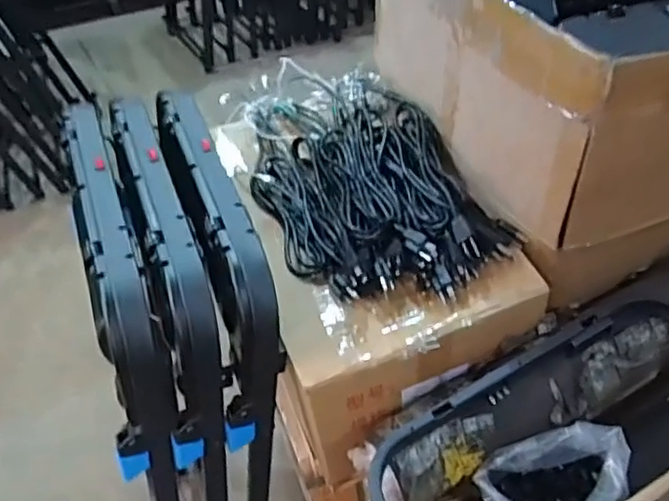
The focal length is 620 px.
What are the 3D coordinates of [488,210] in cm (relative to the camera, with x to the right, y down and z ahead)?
(22.8, -5.8, 89.0)

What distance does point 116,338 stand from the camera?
2.221 ft

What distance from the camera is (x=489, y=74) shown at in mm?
791

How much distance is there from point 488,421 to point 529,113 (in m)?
0.385

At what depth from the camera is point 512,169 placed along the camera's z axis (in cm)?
82.5

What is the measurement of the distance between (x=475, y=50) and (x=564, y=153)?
0.185 meters

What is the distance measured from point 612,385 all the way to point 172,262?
0.578 metres

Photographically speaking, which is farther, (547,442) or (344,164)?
(344,164)

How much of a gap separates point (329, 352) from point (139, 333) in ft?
0.670

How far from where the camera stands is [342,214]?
86.7cm

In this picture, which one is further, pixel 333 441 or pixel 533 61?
pixel 333 441

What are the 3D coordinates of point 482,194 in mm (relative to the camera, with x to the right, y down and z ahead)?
(221, -82, 903)

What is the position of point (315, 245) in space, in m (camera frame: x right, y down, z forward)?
(-0.021, -0.005, 0.856)

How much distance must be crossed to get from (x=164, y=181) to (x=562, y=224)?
499 mm

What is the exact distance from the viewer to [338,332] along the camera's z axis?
2.473 ft

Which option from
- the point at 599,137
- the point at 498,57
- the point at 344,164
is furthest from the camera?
the point at 344,164

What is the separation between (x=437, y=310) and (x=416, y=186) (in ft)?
0.654

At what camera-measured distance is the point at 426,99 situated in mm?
988

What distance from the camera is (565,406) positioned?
0.765 meters

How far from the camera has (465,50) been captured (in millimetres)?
830

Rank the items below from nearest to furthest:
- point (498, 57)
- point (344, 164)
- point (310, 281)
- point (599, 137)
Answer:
1. point (599, 137)
2. point (498, 57)
3. point (310, 281)
4. point (344, 164)

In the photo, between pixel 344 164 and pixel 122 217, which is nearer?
pixel 122 217

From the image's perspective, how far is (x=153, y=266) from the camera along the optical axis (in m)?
0.712
